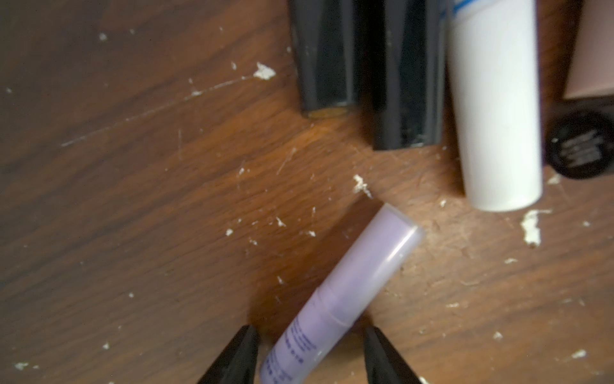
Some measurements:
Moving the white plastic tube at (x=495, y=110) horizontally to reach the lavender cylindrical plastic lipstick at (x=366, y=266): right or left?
Left.
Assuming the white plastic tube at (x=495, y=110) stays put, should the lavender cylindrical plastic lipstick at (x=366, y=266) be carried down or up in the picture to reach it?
Up.
